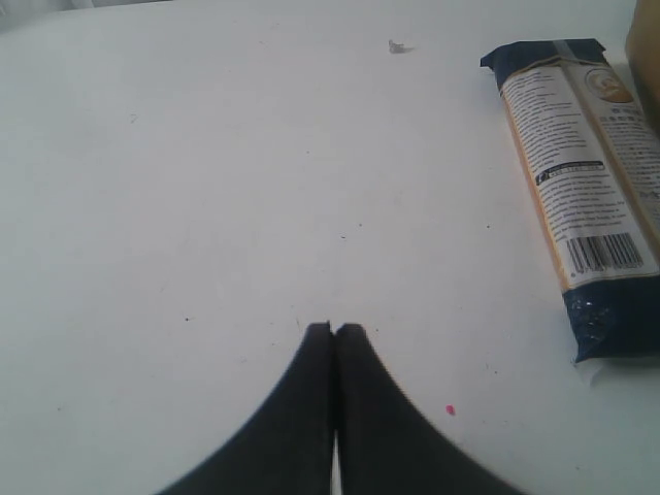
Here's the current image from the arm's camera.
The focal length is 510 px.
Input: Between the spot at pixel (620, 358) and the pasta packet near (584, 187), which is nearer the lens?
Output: the spot at pixel (620, 358)
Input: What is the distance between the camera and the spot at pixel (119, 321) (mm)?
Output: 308 millimeters
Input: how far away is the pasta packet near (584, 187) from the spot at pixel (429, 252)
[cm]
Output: 10.1 centimeters
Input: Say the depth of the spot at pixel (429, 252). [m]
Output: 0.321 meters
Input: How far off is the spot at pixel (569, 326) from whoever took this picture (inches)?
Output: 10.8 inches
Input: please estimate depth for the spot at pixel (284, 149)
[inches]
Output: 16.3 inches
